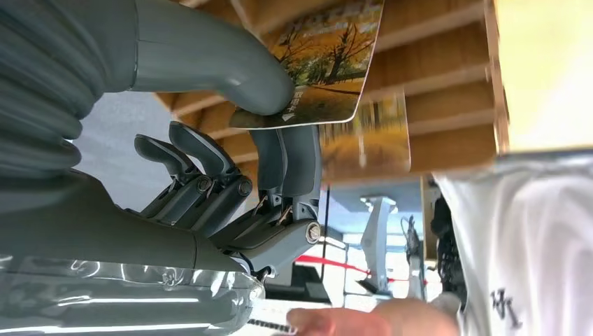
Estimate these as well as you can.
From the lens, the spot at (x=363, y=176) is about 180mm away.
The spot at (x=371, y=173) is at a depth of 177mm.
